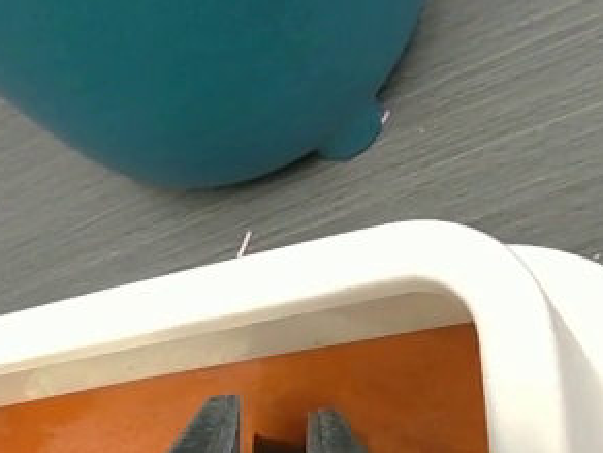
how far is the surface at (x=463, y=56) from the surface at (x=548, y=100) in real life
1. 1.9 inches
2. 1.1 inches
1.
Give the depth of the surface at (x=488, y=52) relative to the camera.
1. 14.6 inches
2. 9.0 inches
1.
I'm trying to figure out if the surface at (x=180, y=147) or the surface at (x=279, y=325) is closer to the camera. Which?
1. the surface at (x=180, y=147)
2. the surface at (x=279, y=325)
2.
